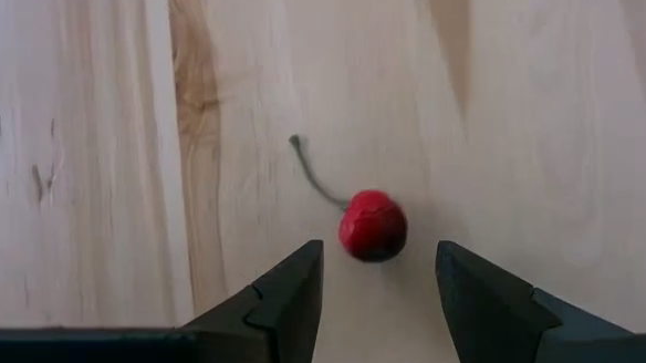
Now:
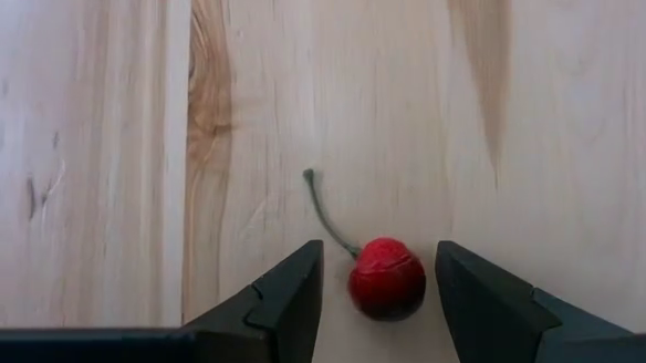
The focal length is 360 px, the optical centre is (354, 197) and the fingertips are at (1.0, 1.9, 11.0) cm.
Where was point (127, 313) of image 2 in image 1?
[141, 281]
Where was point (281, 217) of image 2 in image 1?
[273, 180]
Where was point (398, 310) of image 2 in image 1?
[383, 252]
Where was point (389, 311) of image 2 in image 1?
[376, 252]
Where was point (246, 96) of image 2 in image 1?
[229, 72]
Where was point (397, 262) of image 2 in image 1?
[381, 208]
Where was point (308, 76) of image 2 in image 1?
[285, 49]
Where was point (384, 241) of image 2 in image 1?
[369, 193]
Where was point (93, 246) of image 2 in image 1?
[100, 220]
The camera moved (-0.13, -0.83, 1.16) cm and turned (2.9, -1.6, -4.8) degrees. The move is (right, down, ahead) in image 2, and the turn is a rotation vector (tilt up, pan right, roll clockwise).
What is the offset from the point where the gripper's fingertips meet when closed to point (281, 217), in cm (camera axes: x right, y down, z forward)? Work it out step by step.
Same point in image 1: (273, 180)
Lens distortion: small
With the camera's turn undone = (273, 180) rotated by (-2.9, 1.6, 4.8) degrees = (285, 192)
Parallax in y = 192 − 217 = -25 px
Pixels from centre = 192 − 197 = -5 px
Depth = (focal length × move down − pixels from centre × move ahead) ÷ parallax = (360 × (-0.83) − (-5) × 1.16) ÷ (-25) = (-298.8 − (-5.8)) ÷ (-25) = -293 ÷ (-25) = 11.7 cm
Right of the camera = (x − centre x) × depth ÷ focal length = (281 − 354) × 11.7 ÷ 360 = -2.4 cm
Down from the camera = (y − centre y) × depth ÷ focal length = (217 − 197) × 11.7 ÷ 360 = 0.7 cm
From the fingertips = (right, down, depth) − fingertips = (-2.4, 0.7, 11.7) − (1.0, 1.9, 11.0) = (-3.4, -1.2, 0.7) cm
Between the fingers? maybe
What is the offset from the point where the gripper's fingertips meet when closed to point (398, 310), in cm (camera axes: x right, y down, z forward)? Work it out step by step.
Same point in image 1: (383, 252)
Lens distortion: small
With the camera's turn undone = (383, 252) rotated by (-2.9, 1.6, 4.8) degrees = (388, 274)
Parallax in y = 274 − 310 = -36 px
Pixels from centre = 274 − 197 = 77 px
Depth = (focal length × move down − pixels from centre × move ahead) ÷ parallax = (360 × (-0.83) − 77 × 1.16) ÷ (-36) = (-298.8 − 89.32) ÷ (-36) = -388.12 ÷ (-36) = 10.8 cm
Right of the camera = (x − centre x) × depth ÷ focal length = (398 − 354) × 10.8 ÷ 360 = 1.3 cm
Down from the camera = (y − centre y) × depth ÷ focal length = (310 − 197) × 10.8 ÷ 360 = 3.4 cm
From the fingertips = (right, down, depth) − fingertips = (1.3, 3.4, 10.8) − (1.0, 1.9, 11.0) = (0.3, 1.5, -0.2) cm
Between the fingers? maybe
